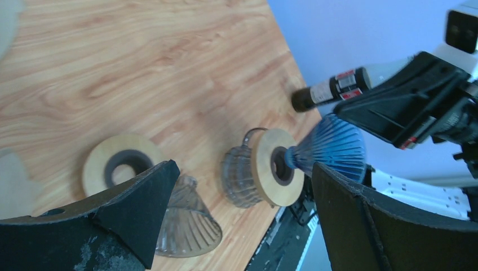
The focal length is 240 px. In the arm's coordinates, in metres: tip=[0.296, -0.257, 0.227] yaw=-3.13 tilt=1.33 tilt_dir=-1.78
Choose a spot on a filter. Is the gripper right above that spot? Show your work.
Filter: at (332, 145)
Going straight down, the gripper lands at: (119, 194)
Offset right in the picture ≈ 0.146 m
Offset up in the picture ≈ 0.049 m
Picture right, in the arm's axes = (cos(yaw), sin(yaw)) = (cos(-3.13), sin(-3.13)) = (-1.000, -0.012)
Picture up, in the arm's axes = (-sin(yaw), cos(yaw)) = (0.012, -1.000)
Move = offset right × picture right + offset up × picture up = 0.146 × (-1.000, -0.012) + 0.049 × (0.012, -1.000) = (-0.145, -0.051) m
New position = tip + move = (0.296, -0.257) + (-0.145, -0.051) = (0.151, -0.308) m
Distance to move = √((-0.145)² + (-0.051)²) = 0.154 m
Lined up (within 0.02 m)? 0.154 ≥ 0.02, so no
